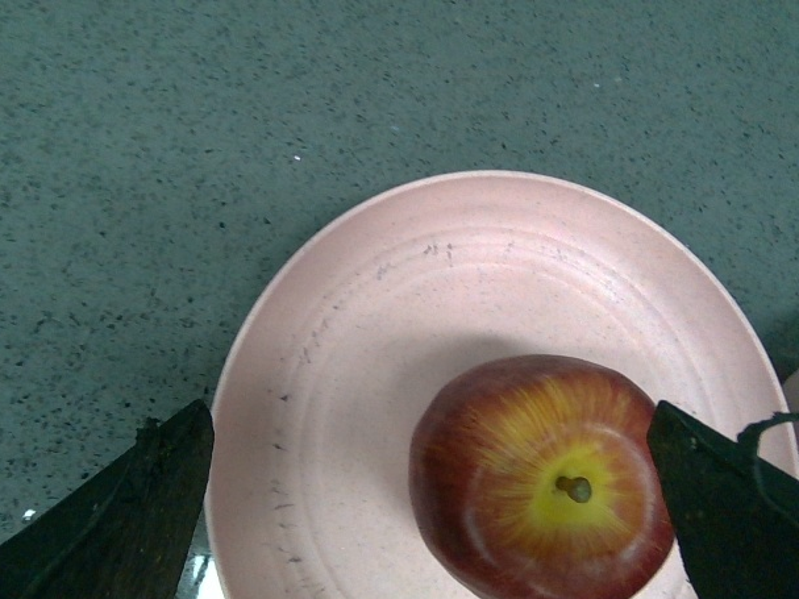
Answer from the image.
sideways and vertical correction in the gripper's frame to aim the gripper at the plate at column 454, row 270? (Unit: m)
right: 0.022 m and down: 0.023 m
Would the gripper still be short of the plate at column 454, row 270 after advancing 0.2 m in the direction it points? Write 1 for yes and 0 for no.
0
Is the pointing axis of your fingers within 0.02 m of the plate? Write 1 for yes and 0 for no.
0
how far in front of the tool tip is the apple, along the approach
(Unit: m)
0.016 m
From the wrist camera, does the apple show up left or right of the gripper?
right
